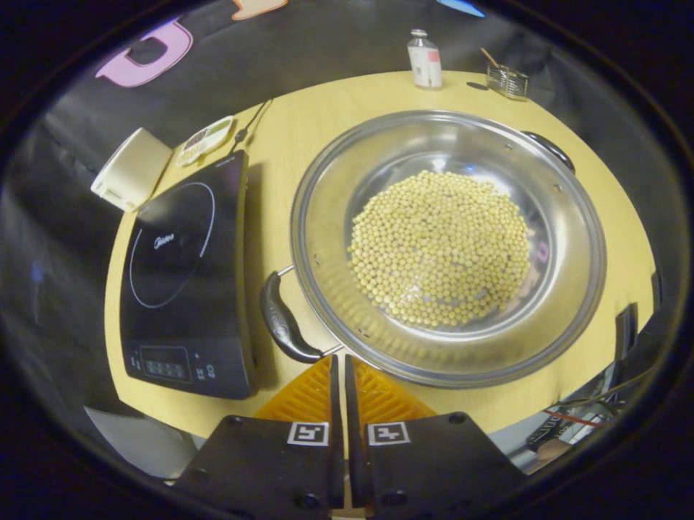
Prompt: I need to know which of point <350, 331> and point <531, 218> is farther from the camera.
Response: Point <531, 218>

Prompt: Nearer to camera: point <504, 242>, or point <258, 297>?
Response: Point <504, 242>

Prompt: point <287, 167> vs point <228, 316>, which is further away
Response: Point <287, 167>

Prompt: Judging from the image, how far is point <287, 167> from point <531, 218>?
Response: 34.8 cm

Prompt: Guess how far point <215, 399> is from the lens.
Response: 22.4 cm

